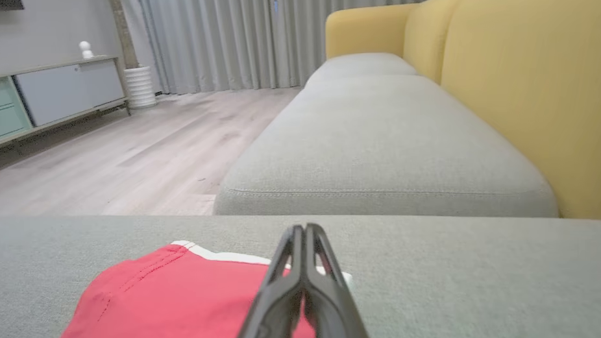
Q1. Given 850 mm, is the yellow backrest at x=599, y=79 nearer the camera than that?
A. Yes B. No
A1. A

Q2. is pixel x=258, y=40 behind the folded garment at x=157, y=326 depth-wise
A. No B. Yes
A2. B

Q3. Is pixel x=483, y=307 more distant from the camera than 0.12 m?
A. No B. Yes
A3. B

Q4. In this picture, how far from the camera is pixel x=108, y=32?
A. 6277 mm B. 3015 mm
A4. B

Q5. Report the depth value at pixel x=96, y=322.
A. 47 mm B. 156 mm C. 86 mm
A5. B

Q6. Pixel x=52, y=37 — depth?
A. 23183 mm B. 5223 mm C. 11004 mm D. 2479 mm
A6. D

